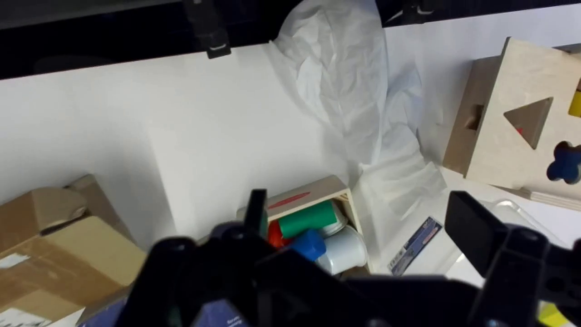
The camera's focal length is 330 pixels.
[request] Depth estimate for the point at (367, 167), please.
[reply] I'd estimate 39.5 cm.
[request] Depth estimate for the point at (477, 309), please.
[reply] I'd estimate 7.4 cm.
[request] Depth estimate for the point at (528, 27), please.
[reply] I'd estimate 41.1 cm.
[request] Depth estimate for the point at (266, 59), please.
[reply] I'd estimate 37.9 cm.
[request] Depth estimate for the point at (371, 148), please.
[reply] I'd estimate 36.3 cm.
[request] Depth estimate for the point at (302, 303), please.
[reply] I'd estimate 8.0 cm.
